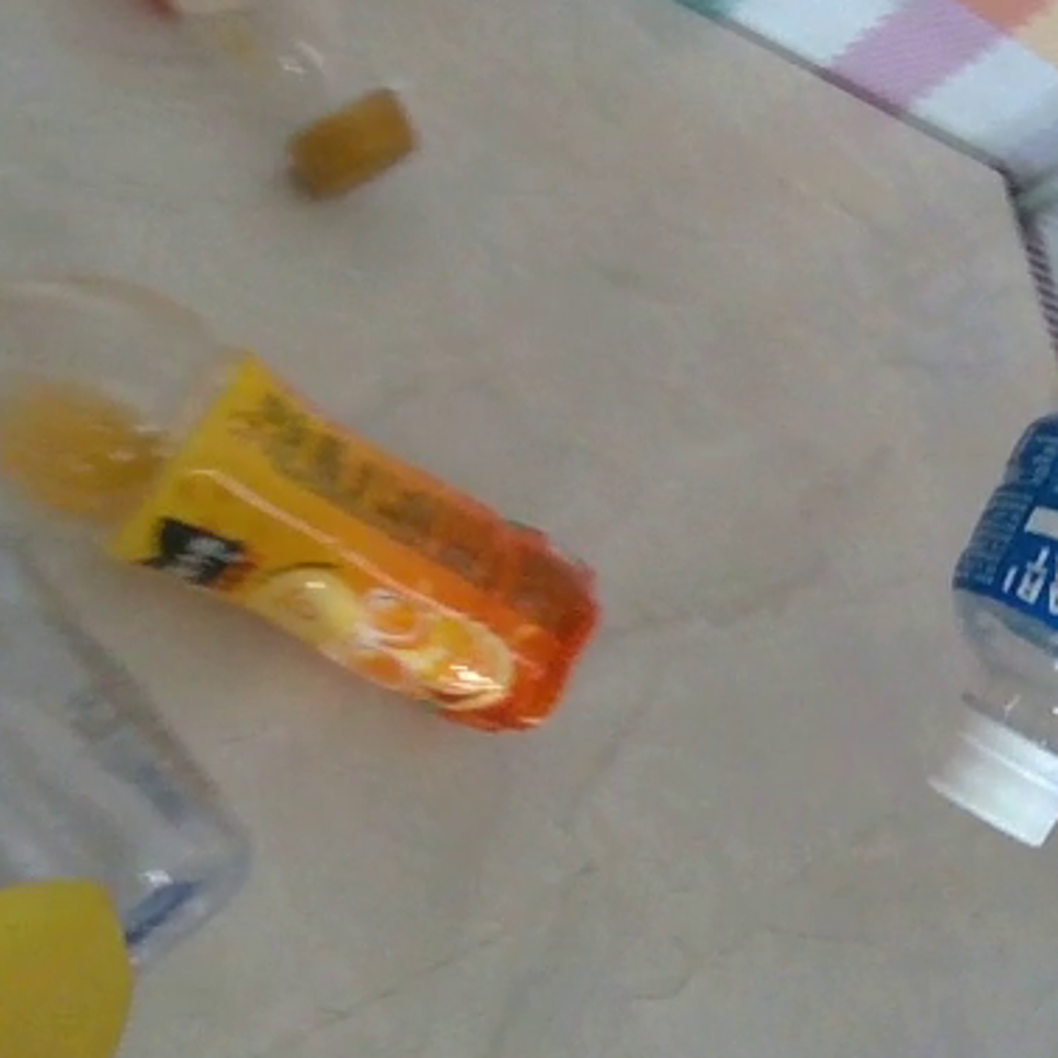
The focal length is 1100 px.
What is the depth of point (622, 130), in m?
0.51
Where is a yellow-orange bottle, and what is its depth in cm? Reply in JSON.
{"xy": [317, 549], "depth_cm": 27.6}
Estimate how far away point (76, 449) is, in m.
0.26
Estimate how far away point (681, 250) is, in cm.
51.3
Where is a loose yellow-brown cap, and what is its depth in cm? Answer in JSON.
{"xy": [348, 141], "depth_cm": 35.3}
